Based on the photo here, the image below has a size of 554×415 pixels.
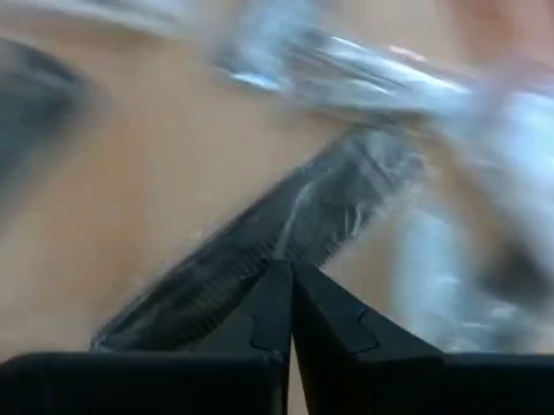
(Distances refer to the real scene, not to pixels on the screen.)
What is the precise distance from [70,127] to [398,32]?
13.1 centimetres

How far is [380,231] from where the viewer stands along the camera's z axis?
0.423 feet

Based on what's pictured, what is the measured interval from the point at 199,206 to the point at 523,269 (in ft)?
0.399

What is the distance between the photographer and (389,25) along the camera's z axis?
15.7 cm

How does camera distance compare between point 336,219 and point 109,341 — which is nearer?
point 109,341

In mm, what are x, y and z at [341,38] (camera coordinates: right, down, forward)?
(25, -66, 147)

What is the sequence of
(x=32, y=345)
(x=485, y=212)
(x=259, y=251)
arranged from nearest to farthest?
(x=32, y=345), (x=259, y=251), (x=485, y=212)

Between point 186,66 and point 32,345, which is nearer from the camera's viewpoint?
point 32,345

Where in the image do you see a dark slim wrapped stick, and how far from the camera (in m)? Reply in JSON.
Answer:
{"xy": [292, 219], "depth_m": 0.122}

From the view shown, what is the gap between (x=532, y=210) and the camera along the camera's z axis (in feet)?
0.495

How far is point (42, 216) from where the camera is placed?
3.92 inches

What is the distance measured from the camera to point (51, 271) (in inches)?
3.82

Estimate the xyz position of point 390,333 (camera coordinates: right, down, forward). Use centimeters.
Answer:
(1.9, 2.2, 6.4)

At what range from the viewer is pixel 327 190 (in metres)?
0.128

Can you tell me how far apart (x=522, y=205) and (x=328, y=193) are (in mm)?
82

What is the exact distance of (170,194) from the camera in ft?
0.368

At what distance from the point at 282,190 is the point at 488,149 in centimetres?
9.1

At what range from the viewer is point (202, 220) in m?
0.113
